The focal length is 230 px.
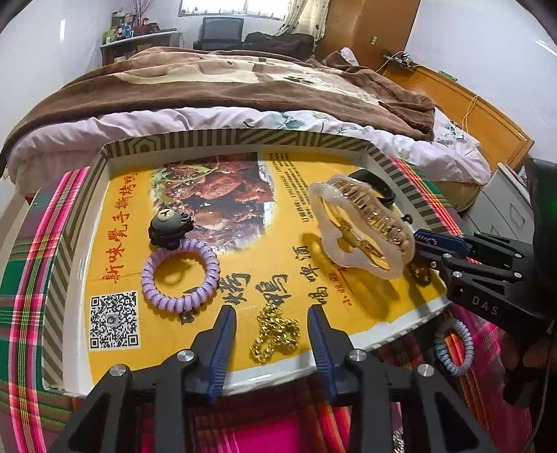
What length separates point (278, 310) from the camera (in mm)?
140

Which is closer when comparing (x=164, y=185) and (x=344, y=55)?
(x=164, y=185)

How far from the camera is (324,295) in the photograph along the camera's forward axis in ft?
0.506

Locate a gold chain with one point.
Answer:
(274, 336)

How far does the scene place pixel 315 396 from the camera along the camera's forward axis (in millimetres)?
109

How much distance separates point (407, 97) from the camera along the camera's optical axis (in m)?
1.077

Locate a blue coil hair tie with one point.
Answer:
(453, 347)

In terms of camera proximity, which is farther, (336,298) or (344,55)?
(344,55)

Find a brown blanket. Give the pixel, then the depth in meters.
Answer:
(238, 82), 0.658 meters

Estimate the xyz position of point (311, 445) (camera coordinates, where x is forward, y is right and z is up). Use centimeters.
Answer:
(8.7, 2.0, -12.2)

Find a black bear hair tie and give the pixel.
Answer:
[168, 227]

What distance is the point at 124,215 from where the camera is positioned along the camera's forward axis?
0.549ft

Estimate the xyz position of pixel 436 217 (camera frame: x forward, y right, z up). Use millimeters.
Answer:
(203, 165, 14)

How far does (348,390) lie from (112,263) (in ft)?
0.542

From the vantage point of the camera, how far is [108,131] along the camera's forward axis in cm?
37.9

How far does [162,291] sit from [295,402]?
4.19 inches

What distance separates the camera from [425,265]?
184 mm

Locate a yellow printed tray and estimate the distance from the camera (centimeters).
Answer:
[87,227], 14.3 centimeters

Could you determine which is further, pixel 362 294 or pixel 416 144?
pixel 416 144

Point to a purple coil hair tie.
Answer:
(180, 275)

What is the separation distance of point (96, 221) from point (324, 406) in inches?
8.82

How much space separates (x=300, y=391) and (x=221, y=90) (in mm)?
694

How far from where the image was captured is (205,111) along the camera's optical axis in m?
0.459
